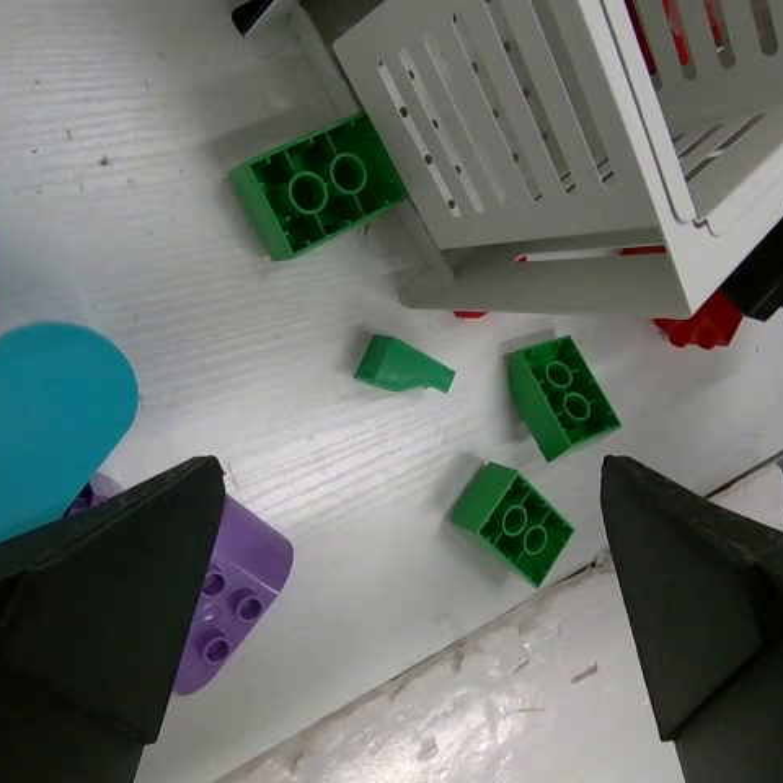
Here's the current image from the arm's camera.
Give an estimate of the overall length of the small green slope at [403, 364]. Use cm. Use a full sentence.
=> At full length, the small green slope at [403, 364] measures close to 3.6cm.
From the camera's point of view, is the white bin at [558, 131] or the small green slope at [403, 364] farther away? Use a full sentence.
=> Of the small green slope at [403, 364] and the white bin at [558, 131], the one farther from the camera is the small green slope.
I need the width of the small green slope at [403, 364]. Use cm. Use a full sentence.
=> The true width of the small green slope at [403, 364] is 1.8cm.
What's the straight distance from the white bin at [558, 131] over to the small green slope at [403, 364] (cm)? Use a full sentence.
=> The segment joining the white bin at [558, 131] and the small green slope at [403, 364] has a length of 10.7cm.
